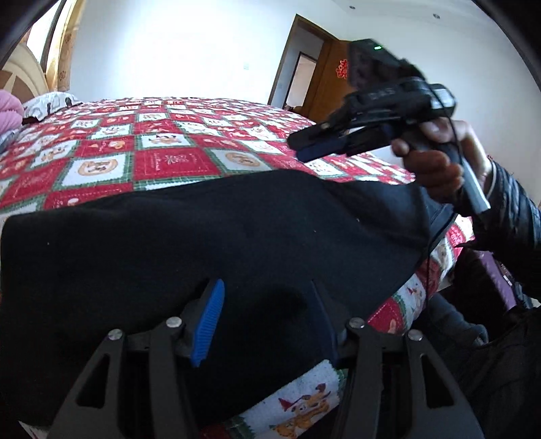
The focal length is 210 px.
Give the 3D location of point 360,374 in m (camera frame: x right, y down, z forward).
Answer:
(0.029, 0.044, 0.046)

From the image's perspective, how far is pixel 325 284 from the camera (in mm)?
144

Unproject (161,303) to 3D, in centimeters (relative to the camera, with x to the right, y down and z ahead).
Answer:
(-5.3, 3.7, 9.2)

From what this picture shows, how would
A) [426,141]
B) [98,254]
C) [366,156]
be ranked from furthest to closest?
[366,156], [426,141], [98,254]

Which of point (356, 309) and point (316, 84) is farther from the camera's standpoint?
point (316, 84)

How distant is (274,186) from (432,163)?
0.505 ft

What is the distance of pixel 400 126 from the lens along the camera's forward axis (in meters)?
0.152

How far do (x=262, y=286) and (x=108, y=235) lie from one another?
0.099 m

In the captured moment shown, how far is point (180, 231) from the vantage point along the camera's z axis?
118mm

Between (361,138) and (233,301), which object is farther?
(361,138)

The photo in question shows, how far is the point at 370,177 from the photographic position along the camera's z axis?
1.321 feet

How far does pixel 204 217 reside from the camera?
0.436ft

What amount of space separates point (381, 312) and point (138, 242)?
200mm

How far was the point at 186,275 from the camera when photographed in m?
0.106

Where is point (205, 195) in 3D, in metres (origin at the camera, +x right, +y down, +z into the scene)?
(-0.045, -0.027, 0.153)

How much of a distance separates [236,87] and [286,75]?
2443 millimetres

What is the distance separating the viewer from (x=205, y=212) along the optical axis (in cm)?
13.8

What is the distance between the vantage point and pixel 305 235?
0.165m

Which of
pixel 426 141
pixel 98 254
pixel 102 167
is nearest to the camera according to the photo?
pixel 98 254

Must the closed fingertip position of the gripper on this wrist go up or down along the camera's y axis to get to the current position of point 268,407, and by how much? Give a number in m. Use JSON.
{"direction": "down", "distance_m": 0.068}

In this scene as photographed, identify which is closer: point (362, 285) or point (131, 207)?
point (131, 207)

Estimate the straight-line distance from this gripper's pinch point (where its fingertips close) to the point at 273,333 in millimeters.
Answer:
33

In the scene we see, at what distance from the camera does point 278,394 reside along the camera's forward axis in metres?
0.094

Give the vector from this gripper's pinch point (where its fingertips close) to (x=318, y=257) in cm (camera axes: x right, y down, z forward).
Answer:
(4.3, -1.4, 2.6)

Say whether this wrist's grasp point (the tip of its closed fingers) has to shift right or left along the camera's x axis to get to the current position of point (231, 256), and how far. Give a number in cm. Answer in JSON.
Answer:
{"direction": "left", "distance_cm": 2.0}

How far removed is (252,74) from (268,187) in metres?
2.643

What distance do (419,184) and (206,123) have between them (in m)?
0.520
